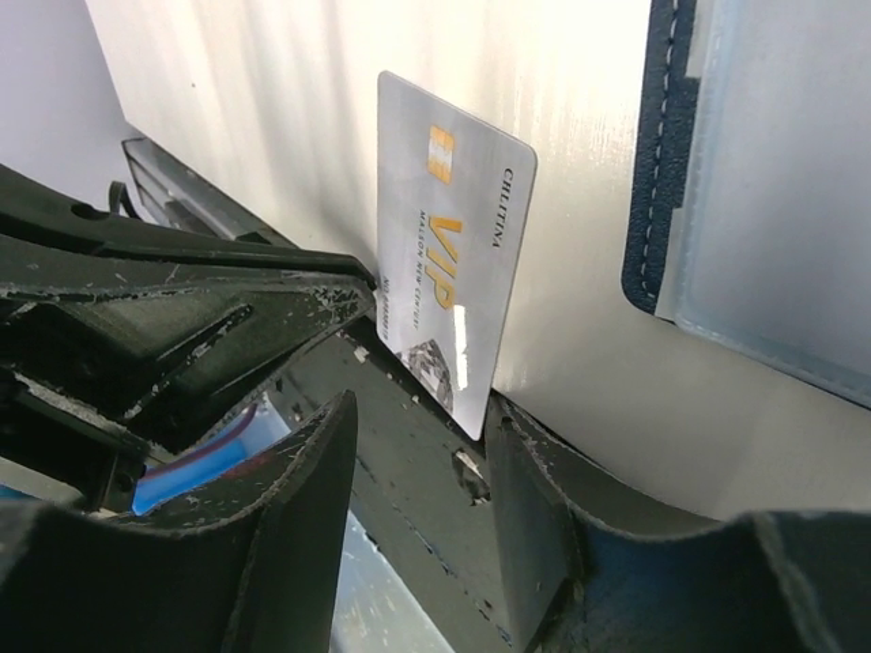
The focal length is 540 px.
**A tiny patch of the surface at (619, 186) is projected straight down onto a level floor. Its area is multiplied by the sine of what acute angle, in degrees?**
90

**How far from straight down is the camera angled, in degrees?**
60

